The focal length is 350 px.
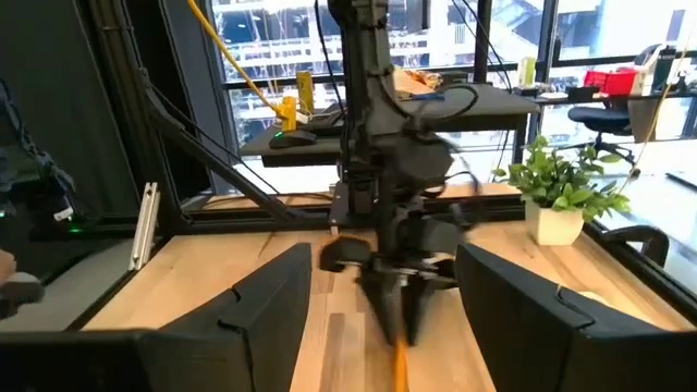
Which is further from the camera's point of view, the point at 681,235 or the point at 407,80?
the point at 681,235

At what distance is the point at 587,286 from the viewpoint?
45.4cm

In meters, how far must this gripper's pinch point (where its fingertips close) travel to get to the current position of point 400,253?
0.27

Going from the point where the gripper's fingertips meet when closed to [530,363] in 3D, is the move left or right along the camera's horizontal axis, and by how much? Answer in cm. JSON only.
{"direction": "right", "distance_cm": 2.4}

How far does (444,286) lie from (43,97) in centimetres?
237.6

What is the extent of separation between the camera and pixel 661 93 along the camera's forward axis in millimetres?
2089

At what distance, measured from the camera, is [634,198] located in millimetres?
2530

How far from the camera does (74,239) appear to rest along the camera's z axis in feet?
2.18

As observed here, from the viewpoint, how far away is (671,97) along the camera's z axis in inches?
82.61

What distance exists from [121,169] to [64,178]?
182.4cm

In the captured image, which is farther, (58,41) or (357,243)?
(58,41)

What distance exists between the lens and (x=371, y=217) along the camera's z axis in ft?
2.07

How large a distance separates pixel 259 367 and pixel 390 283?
0.32 meters

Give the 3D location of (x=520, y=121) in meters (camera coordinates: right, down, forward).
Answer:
(0.408, -0.186, 0.878)

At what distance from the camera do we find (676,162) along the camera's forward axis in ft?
9.76

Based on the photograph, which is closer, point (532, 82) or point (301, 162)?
point (301, 162)

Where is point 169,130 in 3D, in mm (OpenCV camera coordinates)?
(-308, -109, 579)

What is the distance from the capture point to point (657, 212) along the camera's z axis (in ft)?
7.61

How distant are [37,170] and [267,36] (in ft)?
9.95

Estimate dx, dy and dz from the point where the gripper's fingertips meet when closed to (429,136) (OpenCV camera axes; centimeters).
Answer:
(6.9, -8.3, 27.6)

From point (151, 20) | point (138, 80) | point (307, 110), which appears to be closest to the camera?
point (138, 80)

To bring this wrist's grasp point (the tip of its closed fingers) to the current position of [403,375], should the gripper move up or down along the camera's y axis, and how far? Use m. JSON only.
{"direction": "down", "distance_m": 0.160}

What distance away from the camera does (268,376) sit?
0.226 ft

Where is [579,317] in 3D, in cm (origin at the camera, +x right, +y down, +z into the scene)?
(3.9, 2.1, 6.1)

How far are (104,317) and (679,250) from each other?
254.4 cm

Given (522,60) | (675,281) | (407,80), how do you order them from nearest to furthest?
(675,281) < (407,80) < (522,60)
